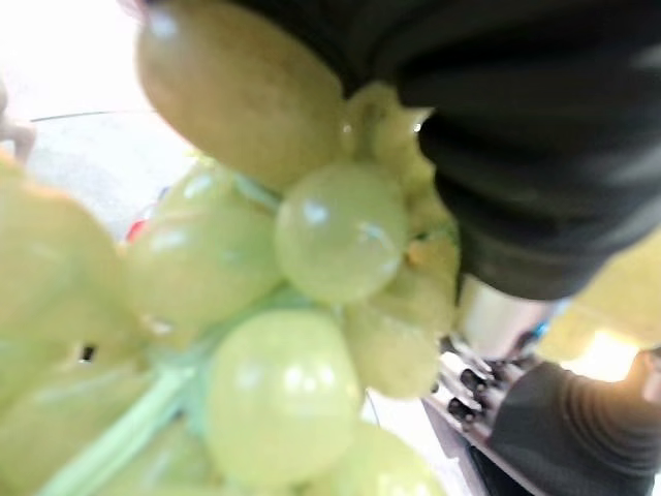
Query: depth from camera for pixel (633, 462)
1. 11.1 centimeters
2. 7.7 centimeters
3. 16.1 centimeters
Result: 3
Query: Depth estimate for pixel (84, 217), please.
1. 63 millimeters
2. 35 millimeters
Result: 1
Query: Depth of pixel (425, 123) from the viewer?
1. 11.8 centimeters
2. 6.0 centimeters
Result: 2
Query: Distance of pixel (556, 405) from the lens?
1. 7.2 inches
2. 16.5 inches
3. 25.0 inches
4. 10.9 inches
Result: 1
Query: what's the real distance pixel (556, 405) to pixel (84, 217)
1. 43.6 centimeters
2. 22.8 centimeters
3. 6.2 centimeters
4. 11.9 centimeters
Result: 2
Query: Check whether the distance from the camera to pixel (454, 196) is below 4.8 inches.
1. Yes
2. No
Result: 1
